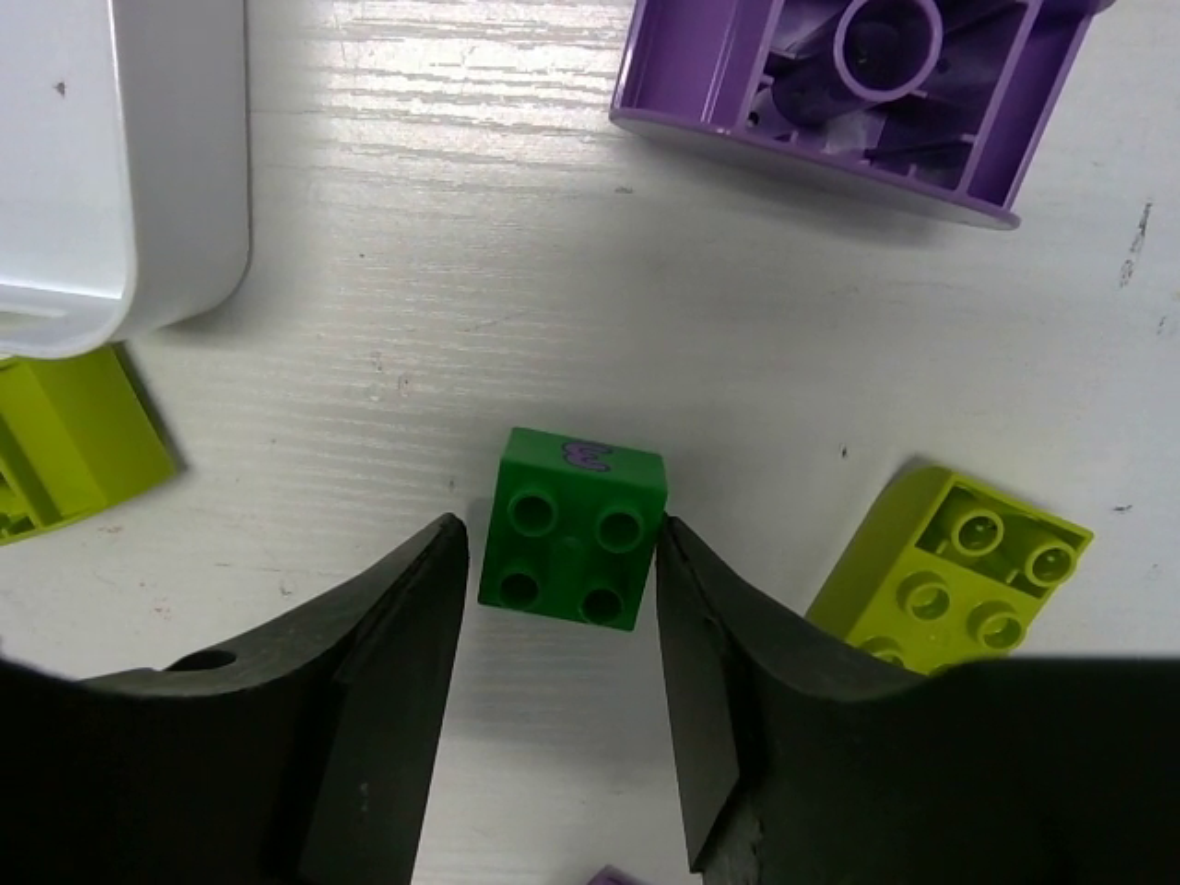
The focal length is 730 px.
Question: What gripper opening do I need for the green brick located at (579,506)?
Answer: ~3.0 centimetres

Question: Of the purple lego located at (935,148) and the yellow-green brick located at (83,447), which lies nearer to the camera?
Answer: the purple lego

